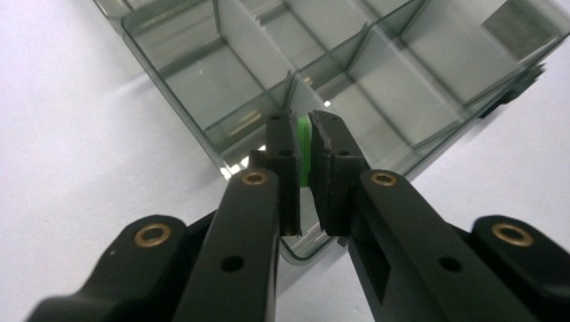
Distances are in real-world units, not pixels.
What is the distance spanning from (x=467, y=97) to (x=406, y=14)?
6.3 centimetres

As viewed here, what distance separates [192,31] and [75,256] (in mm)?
136

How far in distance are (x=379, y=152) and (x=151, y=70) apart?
125mm

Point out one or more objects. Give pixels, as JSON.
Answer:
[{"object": "clear box", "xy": [200, 81]}]

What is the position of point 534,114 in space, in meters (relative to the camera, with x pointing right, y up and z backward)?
(0.162, 0.030, -0.188)

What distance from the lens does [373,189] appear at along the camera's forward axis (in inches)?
2.91

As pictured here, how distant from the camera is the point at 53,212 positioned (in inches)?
5.49

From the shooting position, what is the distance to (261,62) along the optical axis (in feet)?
0.50

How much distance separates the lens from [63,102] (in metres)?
0.15

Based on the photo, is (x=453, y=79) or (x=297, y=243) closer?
(x=297, y=243)

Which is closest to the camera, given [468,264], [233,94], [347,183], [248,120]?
[468,264]

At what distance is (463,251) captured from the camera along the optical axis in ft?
0.18

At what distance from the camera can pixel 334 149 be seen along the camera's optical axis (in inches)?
3.37

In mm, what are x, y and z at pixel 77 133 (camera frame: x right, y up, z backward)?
(-109, 15, -151)

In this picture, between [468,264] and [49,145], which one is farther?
[49,145]

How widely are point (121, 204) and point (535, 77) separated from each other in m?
0.23

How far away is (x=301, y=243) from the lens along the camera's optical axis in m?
0.15

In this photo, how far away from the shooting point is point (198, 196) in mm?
150
